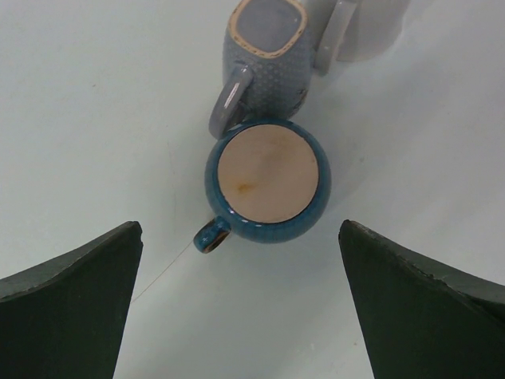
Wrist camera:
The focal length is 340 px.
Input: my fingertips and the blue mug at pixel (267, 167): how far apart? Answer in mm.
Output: I'd put it at 71 mm.
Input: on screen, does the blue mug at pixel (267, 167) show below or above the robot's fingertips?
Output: The blue mug at pixel (267, 167) appears above the robot's fingertips in the shot.
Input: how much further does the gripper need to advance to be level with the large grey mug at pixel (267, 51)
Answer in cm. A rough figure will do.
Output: Looks like 11 cm.
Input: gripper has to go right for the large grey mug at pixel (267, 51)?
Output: Yes
